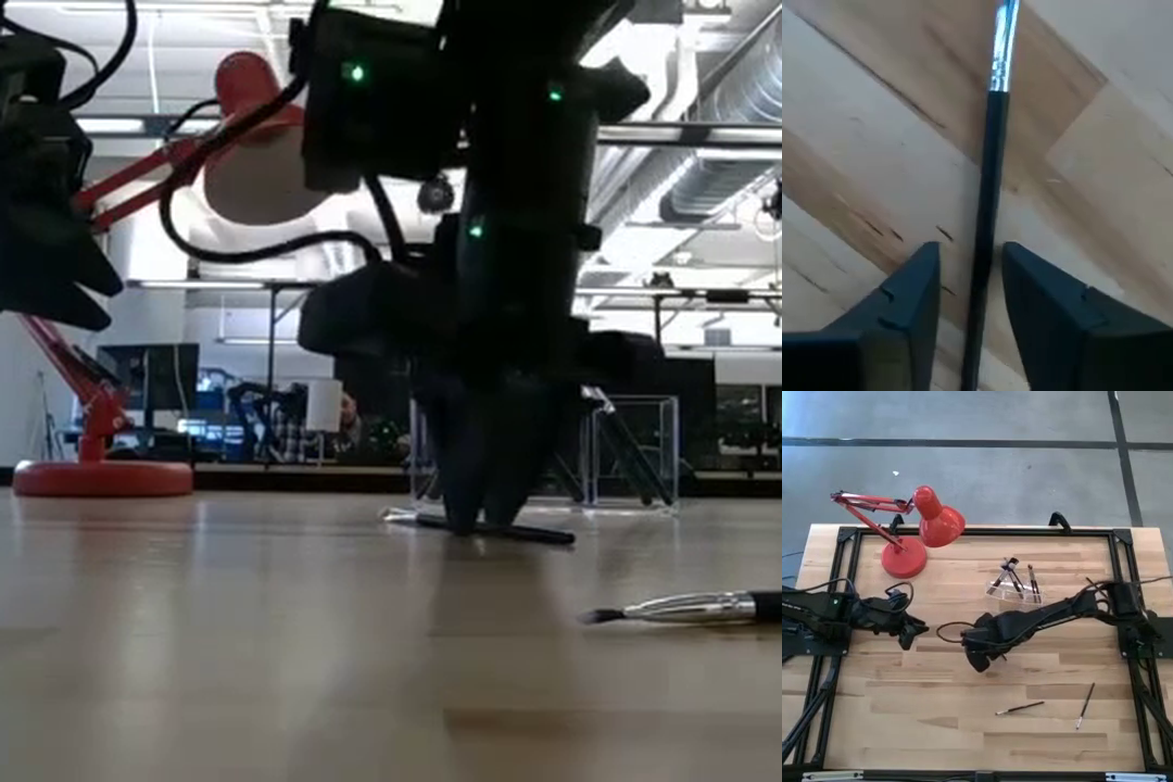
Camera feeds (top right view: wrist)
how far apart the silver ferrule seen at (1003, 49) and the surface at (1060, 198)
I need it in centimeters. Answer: Close to 4.7 cm.
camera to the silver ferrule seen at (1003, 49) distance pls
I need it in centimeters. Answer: The silver ferrule seen at (1003, 49) sits about 10.0 cm away.
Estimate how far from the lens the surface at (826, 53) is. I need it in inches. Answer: Roughly 3.7 in from the viewpoint.
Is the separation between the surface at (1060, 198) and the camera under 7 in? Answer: yep
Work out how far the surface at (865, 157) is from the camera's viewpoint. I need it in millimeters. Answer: Close to 100 mm.
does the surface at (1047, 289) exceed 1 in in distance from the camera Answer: yep
